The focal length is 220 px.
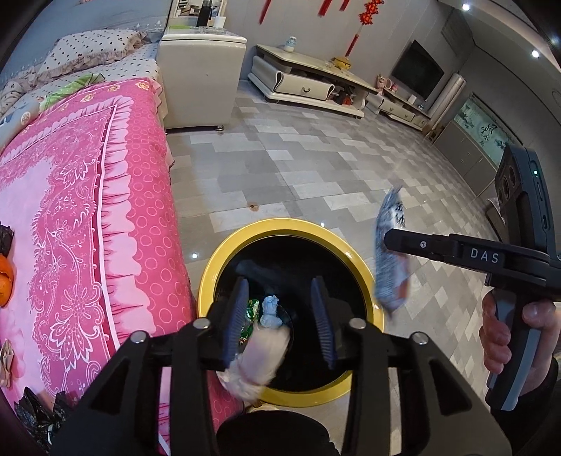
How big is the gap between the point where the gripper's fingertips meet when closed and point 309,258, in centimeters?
25.1

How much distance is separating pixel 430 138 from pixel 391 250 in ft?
16.89

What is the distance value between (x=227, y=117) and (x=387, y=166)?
139.6cm

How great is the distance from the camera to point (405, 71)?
2470 mm

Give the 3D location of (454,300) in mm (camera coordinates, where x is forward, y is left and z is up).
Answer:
(1041, -1161, -491)

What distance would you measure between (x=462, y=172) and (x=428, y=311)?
4024mm

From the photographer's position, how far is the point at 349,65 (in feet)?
6.56

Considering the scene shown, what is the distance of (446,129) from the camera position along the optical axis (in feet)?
10.72

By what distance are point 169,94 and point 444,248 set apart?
4.034ft

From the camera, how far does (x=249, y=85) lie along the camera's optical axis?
184.7cm

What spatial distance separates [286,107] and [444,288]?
1913 millimetres

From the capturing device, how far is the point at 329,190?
1.19 m

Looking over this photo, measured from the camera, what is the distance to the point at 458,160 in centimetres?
318.9

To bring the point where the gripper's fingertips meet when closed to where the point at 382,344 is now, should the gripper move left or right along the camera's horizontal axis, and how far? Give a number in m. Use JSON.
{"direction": "right", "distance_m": 0.039}

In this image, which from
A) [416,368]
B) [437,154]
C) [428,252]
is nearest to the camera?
[416,368]

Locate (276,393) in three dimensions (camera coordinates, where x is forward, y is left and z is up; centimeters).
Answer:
(18.8, 0.5, -18.4)

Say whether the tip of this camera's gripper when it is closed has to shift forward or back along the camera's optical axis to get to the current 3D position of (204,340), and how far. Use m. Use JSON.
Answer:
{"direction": "back", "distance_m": 0.058}

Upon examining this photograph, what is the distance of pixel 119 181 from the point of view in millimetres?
229

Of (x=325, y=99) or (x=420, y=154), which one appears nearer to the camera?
(x=325, y=99)

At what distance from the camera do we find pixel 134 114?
31.4 centimetres

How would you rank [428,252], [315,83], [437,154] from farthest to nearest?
[437,154]
[315,83]
[428,252]

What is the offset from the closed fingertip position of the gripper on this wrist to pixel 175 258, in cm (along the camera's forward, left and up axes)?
(10.4, 12.7, -0.2)

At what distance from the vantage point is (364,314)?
312 mm

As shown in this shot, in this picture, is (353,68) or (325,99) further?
(353,68)

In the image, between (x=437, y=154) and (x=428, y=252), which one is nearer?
(x=428, y=252)

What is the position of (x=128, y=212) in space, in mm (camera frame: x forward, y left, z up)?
(214, 187, 19)

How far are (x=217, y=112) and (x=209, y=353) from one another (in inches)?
51.36
